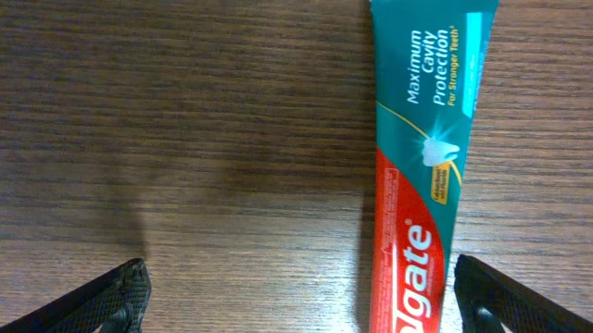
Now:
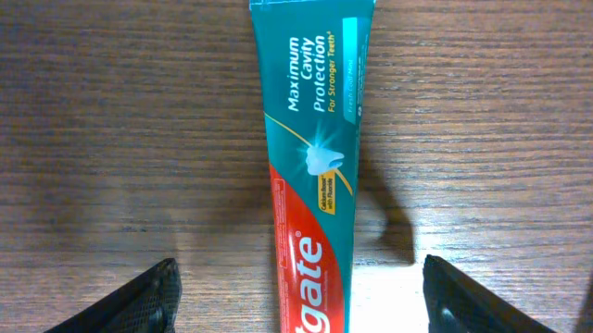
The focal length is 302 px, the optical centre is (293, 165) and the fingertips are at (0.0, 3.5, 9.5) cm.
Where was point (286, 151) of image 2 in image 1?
[402, 142]
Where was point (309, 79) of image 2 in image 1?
[431, 72]
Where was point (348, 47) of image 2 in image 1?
[472, 42]
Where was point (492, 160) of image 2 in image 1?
[584, 157]
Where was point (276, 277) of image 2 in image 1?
[373, 262]
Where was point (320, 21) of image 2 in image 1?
[442, 15]
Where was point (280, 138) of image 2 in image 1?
[396, 129]
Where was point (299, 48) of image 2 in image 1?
[421, 41]
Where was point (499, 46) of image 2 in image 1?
out of view
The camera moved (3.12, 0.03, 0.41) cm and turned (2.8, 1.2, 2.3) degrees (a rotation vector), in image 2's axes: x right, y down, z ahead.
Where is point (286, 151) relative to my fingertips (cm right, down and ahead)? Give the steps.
In image 1: (402, 142)
Lens distortion: small
With the camera's turn undone = (402, 142) rotated by (-2.8, -1.2, -2.3) degrees = (394, 153)
Shift in x = 394 - 286 = 108 px
Pixels from centre = 394 - 293 = 101 px
Depth = (focal length * move right - pixels from centre * move ahead) / shift = (302 * 3.12 - 101 * 0.41) / 108 = (942.24 - 41.41) / 108 = 900.83 / 108 = 8.3 cm
Right of the camera = (x - centre x) * depth / focal length = (286 - 293) * 8.3 / 302 = -0.2 cm
Down from the camera = (y - centre y) * depth / focal length = (151 - 165) * 8.3 / 302 = -0.4 cm
From the fingertips = (right, down, depth) - fingertips = (-0.2, -0.4, 8.3) - (0.0, 3.5, 9.5) = (-0.2, -3.9, -1.2) cm
Would closing now pinch that exact spot? no
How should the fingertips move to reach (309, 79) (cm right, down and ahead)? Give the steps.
In image 1: (431, 72)
Lens distortion: small
With the camera's turn undone = (431, 72) rotated by (-2.8, -1.2, -2.3) degrees = (418, 84)
Shift in x = 418 - 309 = 109 px
Pixels from centre = 418 - 293 = 125 px
Depth = (focal length * move right - pixels from centre * move ahead) / shift = (302 * 3.12 - 125 * 0.41) / 109 = (942.24 - 51.25) / 109 = 890.99 / 109 = 8.2 cm
Right of the camera = (x - centre x) * depth / focal length = (309 - 293) * 8.2 / 302 = 0.4 cm
Down from the camera = (y - centre y) * depth / focal length = (79 - 165) * 8.2 / 302 = -2.3 cm
From the fingertips = (right, down, depth) - fingertips = (0.4, -2.3, 8.2) - (0.0, 3.5, 9.5) = (0.4, -5.8, -1.3) cm
Would closing now pinch that exact spot? no
